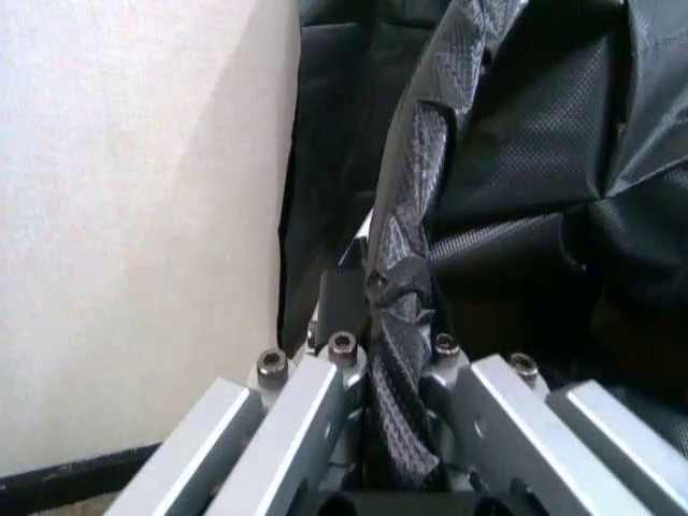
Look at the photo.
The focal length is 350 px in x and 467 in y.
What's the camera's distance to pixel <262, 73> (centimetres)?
I'd say 29.5 cm.
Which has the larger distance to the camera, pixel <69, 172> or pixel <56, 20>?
Farther: pixel <69, 172>
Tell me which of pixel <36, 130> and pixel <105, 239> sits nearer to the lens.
Pixel <36, 130> is in front.
